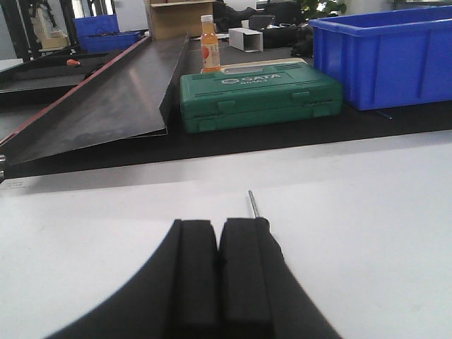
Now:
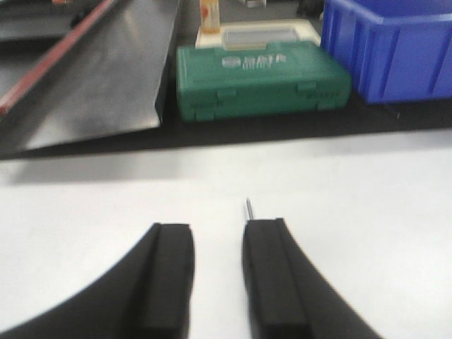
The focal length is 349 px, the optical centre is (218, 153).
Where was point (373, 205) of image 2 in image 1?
[372, 188]
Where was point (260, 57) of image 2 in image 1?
[256, 77]
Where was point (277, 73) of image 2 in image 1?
[273, 85]
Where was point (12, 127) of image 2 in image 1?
[28, 145]
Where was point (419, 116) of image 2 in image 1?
[411, 118]
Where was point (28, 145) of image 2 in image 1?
[43, 155]
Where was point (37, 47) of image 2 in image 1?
[53, 97]
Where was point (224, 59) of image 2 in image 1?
[223, 81]
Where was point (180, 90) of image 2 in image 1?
[183, 103]
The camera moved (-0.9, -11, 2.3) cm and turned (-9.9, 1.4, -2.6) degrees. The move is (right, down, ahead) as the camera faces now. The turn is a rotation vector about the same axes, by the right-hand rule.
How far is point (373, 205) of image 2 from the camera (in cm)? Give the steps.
In image 1: (372, 188)
Lens distortion: small
Without the rotation = (372, 188) rotated by (9.9, -1.4, 2.6) degrees = (361, 134)
Disparity in y = 134 - 205 = -71 px
Pixels from centre = 134 - 153 = -19 px
Depth = (focal length · move down - pixels from centre · move ahead) / disparity = (349 · (-11) - (-19) · 2.3) / (-71) = (-3839 - (-43.7)) / (-71) = -3795.3 / (-71) = 53.5 cm
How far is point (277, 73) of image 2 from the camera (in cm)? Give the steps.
In image 1: (273, 85)
Lens distortion: small
Without the rotation = (273, 85) rotated by (9.9, -1.4, 2.6) degrees = (271, 23)
Disparity in y = 23 - 73 = -50 px
Pixels from centre = 23 - 153 = -130 px
Depth = (focal length · move down - pixels from centre · move ahead) / disparity = (349 · (-11) - (-130) · 2.3) / (-50) = (-3839 - (-299)) / (-50) = -3540 / (-50) = 70.8 cm
